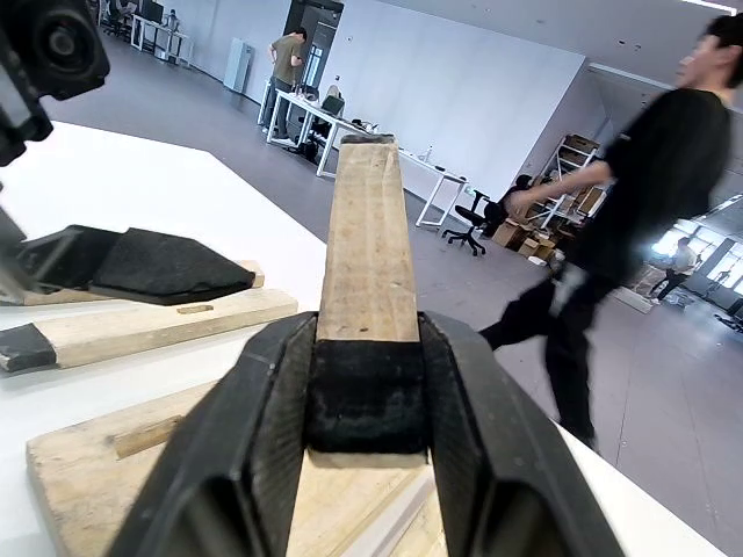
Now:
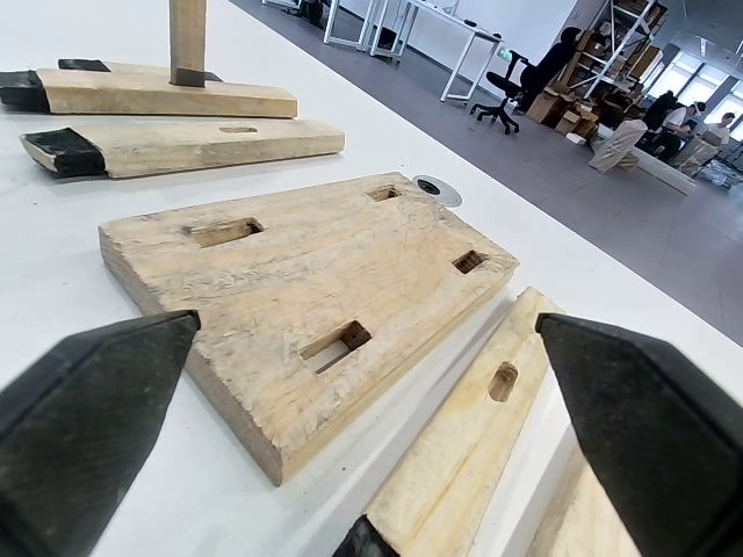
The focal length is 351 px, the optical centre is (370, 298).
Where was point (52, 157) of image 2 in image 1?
[7, 359]
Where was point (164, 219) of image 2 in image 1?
[91, 428]
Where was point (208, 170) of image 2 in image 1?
[158, 348]
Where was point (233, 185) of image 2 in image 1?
[179, 363]
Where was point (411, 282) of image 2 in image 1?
[324, 480]
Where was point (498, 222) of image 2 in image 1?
hidden
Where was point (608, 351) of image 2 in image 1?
on the gripper
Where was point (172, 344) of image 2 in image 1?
on the gripper
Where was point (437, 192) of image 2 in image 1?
hidden
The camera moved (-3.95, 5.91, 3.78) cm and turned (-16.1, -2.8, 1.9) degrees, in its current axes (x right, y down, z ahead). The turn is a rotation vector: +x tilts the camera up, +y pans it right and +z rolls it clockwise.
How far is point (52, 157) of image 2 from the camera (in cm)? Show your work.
Same point in image 1: (7, 359)
Lens distortion: small
With the camera's turn undone = (7, 359) rotated by (16.1, 2.8, -1.9) degrees = (46, 270)
Disparity in y = 270 - 157 = 113 px
Pixels from centre = 270 - 298 = -28 px
Depth = (focal length * move down - pixels from centre * move ahead) / disparity = (351 * 5.91 - (-28) * 3.78) / 113 = (2074.41 - (-105.84)) / 113 = 2180.25 / 113 = 19.3 cm
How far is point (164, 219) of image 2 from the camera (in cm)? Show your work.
Same point in image 1: (91, 428)
Lens distortion: small
With the camera's turn undone = (91, 428) rotated by (16.1, 2.8, -1.9) degrees = (136, 329)
Disparity in y = 329 - 219 = 110 px
Pixels from centre = 329 - 298 = 31 px
Depth = (focal length * move down - pixels from centre * move ahead) / disparity = (351 * 5.91 - 31 * 3.78) / 110 = (2074.41 - 117.18) / 110 = 1957.23 / 110 = 17.8 cm
